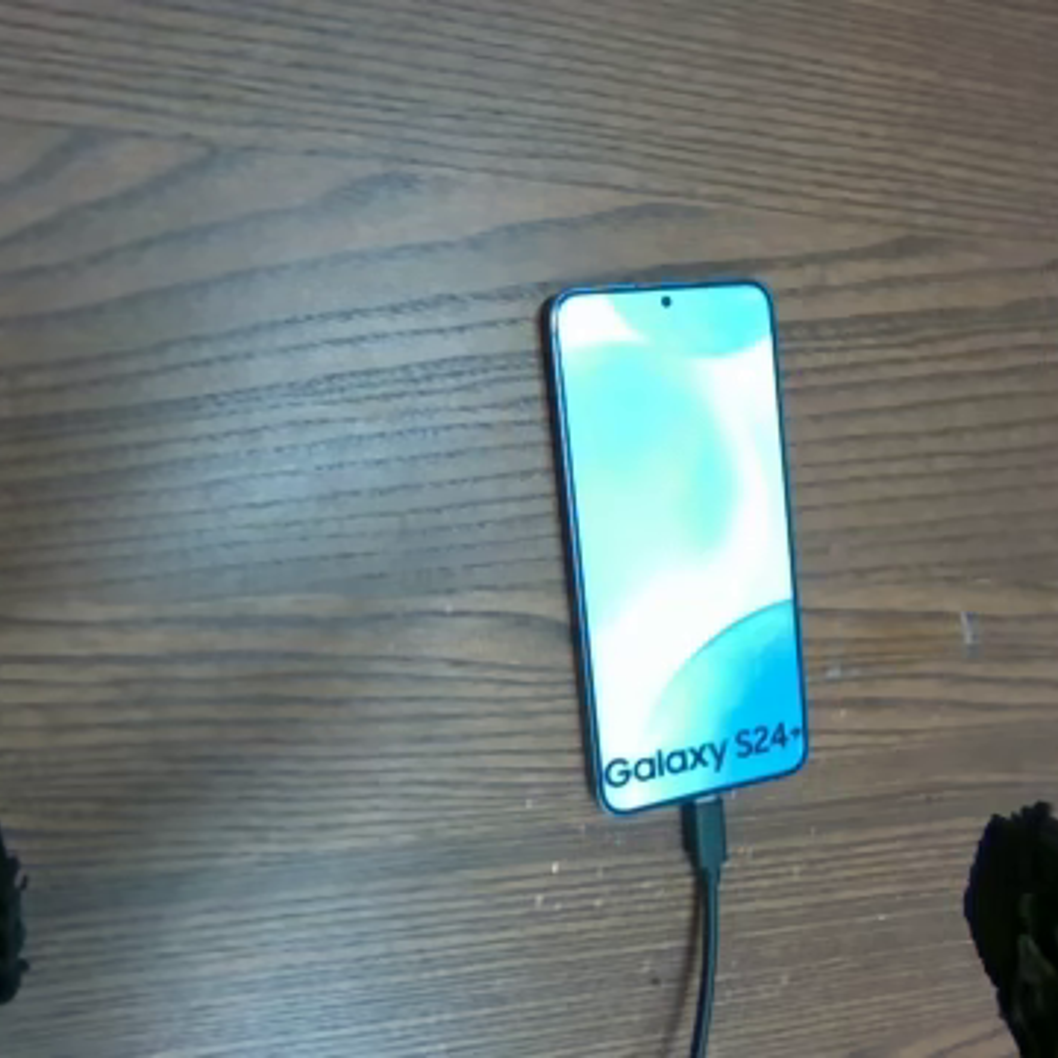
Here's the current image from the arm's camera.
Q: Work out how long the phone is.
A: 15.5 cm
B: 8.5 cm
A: A
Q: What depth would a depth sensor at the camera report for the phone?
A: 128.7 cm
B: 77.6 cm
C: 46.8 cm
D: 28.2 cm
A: D
